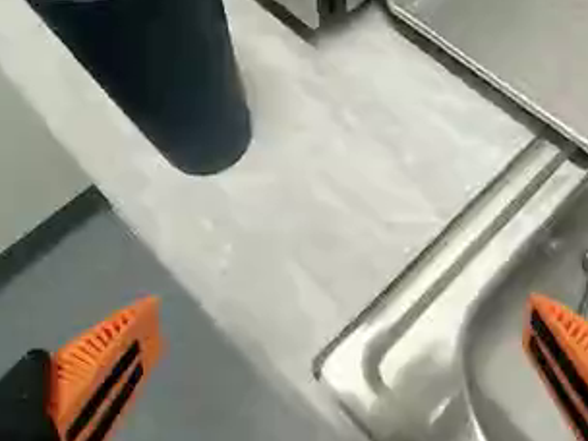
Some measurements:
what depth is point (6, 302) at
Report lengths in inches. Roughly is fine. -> Looks like 47 inches.
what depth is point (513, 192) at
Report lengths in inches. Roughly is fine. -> Looks like 13 inches.
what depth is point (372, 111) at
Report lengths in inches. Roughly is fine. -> Looks like 14 inches.
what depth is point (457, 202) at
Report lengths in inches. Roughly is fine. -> Looks like 12 inches.
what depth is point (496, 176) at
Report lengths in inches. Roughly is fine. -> Looks like 13 inches.
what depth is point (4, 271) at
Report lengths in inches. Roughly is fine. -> Looks like 48 inches.
